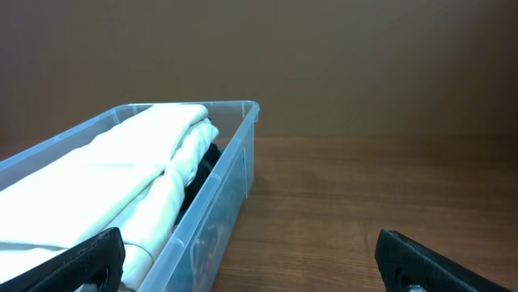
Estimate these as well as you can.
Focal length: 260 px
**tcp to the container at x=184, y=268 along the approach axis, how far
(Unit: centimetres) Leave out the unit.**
5.5

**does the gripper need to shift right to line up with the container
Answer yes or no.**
No

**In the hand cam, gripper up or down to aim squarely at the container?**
down

